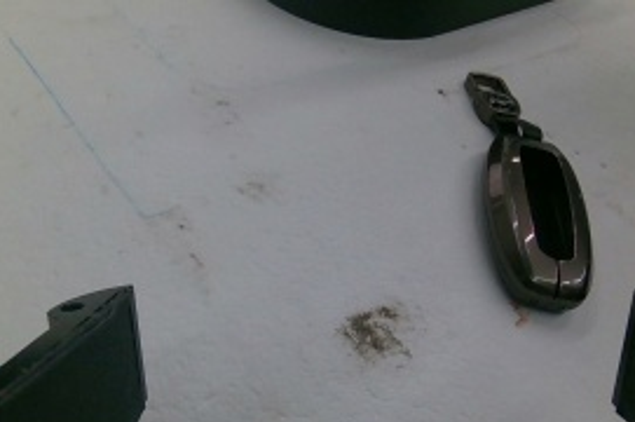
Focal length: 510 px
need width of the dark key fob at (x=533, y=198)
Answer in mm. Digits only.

38

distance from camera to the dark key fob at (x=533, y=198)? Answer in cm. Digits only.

20.0

